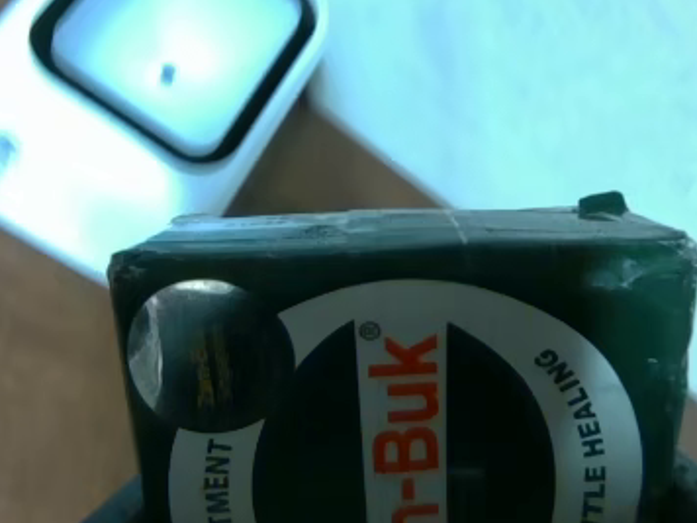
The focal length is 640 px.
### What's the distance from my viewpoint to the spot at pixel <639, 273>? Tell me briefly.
Depth: 6 cm.

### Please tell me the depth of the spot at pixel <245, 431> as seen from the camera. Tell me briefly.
About 7 cm from the camera.

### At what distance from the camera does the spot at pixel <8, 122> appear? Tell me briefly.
20 cm or so.

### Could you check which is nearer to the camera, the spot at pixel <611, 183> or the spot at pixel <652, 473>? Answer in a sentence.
The spot at pixel <652, 473> is closer.

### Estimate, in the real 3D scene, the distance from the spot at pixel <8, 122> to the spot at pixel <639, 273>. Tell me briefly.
About 19 cm, straight-line.

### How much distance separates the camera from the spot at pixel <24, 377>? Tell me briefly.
Looks like 23 cm.

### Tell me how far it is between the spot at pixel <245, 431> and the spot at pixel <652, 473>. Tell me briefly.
roughly 5 cm

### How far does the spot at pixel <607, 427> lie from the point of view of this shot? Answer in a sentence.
I'd estimate 7 cm.

